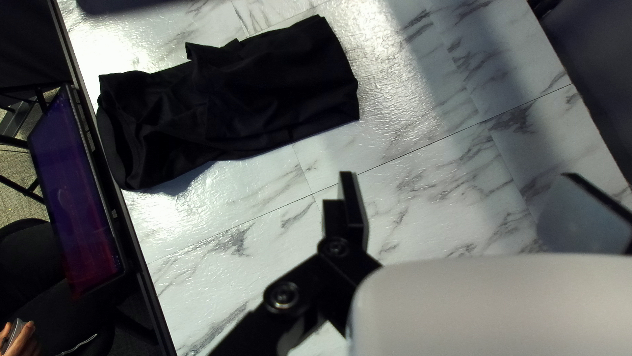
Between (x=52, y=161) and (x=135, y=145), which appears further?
(x=52, y=161)

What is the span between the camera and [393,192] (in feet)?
1.867

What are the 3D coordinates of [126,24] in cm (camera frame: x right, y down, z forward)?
(-33.1, -28.7, 64.2)

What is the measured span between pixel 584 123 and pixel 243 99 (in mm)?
550

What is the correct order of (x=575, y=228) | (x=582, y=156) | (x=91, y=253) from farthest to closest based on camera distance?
(x=91, y=253)
(x=582, y=156)
(x=575, y=228)

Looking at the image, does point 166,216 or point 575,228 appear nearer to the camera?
point 575,228

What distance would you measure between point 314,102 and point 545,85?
14.89 inches

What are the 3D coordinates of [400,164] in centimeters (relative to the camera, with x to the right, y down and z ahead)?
(15.7, -2.5, 57.3)

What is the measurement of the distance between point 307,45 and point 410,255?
37.4 centimetres

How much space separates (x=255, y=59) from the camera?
0.540 metres

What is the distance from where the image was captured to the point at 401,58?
0.594m

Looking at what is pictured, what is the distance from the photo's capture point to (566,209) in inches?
5.33

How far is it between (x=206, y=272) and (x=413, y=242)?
34.3 cm

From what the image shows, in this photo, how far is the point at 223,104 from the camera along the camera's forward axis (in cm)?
57.5

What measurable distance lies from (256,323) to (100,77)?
60.0 centimetres

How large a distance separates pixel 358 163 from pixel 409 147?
89 millimetres

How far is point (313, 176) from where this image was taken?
1.911 feet

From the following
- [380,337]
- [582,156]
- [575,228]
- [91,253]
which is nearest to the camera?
[380,337]

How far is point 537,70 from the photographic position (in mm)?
572

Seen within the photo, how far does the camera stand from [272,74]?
1.812ft

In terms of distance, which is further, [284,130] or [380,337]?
[284,130]

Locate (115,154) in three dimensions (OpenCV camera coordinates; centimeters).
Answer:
(-32.1, -4.3, 58.4)

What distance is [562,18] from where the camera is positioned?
1.834 feet
